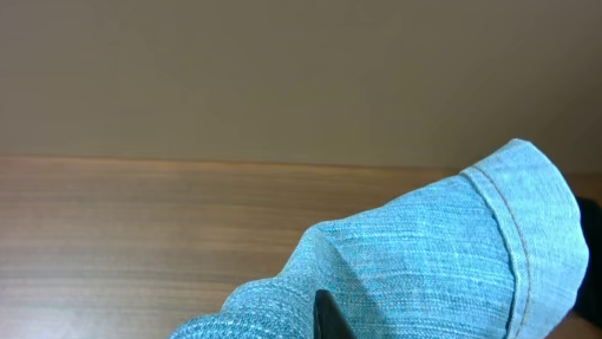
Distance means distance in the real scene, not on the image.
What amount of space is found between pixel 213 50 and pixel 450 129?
0.367 meters

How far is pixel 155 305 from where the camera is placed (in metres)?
0.502

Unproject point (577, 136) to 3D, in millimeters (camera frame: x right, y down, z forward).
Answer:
(418, -50, 568)

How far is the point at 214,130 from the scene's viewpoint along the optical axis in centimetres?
62.6

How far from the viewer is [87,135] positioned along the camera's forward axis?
2.160ft

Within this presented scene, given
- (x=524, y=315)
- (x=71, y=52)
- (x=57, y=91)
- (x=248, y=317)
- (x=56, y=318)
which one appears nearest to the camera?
(x=248, y=317)

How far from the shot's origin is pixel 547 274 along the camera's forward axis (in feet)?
0.420

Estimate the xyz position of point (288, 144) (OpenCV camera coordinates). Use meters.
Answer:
(-0.020, -0.041, 0.637)

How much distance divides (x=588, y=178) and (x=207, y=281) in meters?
0.623

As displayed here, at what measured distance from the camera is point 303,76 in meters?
0.536

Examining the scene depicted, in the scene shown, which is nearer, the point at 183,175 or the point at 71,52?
the point at 71,52

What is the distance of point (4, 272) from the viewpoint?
21.43 inches

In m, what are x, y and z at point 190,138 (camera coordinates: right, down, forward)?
(-0.185, -0.052, 0.644)

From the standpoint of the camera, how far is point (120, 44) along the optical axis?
0.523m

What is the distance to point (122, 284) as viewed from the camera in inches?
20.63

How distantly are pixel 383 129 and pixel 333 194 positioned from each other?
13.0cm

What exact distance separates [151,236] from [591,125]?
26.42 inches

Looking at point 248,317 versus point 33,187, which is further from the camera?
point 33,187

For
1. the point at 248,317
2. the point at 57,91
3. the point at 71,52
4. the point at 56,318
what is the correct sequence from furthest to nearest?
the point at 57,91
the point at 71,52
the point at 56,318
the point at 248,317

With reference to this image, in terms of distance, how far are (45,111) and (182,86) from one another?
25.4cm

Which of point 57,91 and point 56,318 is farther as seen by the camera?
point 57,91

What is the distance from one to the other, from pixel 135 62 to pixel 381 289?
530mm

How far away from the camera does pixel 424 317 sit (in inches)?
4.65
